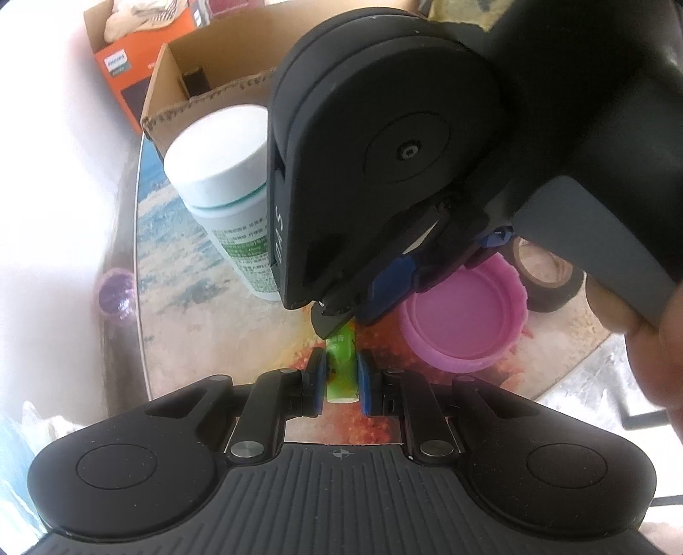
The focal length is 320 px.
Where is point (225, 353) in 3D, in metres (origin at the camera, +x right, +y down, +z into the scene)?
(-0.076, 0.040, 0.186)

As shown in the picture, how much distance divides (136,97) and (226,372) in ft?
4.169

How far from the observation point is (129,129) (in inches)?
40.65

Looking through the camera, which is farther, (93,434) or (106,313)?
(106,313)

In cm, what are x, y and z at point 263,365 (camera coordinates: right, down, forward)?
(-5.0, 4.5, 18.1)

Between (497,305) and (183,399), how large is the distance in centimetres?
16.0

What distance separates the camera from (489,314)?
0.545ft

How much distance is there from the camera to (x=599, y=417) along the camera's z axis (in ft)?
0.474

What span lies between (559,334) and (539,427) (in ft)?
0.472

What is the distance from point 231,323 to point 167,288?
0.064m

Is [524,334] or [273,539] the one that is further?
[524,334]

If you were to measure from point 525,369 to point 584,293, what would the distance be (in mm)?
79

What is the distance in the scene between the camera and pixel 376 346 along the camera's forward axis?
17.9 cm

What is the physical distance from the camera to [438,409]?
0.079m

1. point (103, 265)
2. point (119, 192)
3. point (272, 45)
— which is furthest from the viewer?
point (119, 192)

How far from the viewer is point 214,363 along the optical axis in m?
0.183

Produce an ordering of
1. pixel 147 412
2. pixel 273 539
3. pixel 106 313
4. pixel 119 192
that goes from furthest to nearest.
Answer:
pixel 119 192 > pixel 106 313 > pixel 147 412 > pixel 273 539

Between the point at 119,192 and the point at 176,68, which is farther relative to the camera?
the point at 119,192

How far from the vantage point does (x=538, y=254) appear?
19.0 cm

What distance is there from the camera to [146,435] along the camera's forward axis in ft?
0.193

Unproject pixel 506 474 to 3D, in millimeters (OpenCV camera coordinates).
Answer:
(32, 37, 50)

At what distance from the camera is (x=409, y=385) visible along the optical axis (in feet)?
0.308

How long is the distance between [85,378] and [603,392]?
0.945 meters
